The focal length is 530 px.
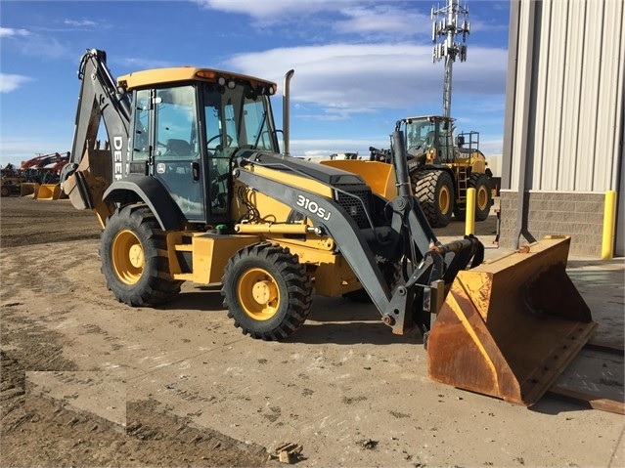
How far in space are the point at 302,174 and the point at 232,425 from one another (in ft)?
9.15

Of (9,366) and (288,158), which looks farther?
(288,158)

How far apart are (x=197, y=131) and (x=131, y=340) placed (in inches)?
91.9

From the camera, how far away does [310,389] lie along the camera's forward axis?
4.06 meters

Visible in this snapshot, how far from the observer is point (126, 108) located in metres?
7.17

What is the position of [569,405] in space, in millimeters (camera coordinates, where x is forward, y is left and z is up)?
(3674, -1790, -1198)

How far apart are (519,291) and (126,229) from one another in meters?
4.42

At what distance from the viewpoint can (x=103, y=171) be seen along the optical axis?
25.3ft

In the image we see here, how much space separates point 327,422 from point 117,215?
415cm

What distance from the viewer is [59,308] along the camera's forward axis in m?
6.43

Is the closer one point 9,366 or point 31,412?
point 31,412

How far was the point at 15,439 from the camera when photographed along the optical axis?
10.8 feet

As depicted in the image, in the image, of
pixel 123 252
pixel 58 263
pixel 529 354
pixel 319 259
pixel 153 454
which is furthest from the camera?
pixel 58 263

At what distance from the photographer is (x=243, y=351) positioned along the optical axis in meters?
4.89

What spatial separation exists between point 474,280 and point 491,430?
1.00 metres

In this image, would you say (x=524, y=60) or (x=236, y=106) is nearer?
(x=236, y=106)

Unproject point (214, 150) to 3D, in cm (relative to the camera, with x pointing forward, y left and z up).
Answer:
(592, 110, 93)

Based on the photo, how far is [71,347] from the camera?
16.4 ft

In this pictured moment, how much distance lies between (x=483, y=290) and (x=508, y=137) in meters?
7.36

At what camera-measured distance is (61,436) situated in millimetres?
3340

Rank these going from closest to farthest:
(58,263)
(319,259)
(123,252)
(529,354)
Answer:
(529,354), (319,259), (123,252), (58,263)

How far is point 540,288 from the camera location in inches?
204

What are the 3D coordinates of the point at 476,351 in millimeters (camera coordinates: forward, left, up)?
(3676, -1144, -817)
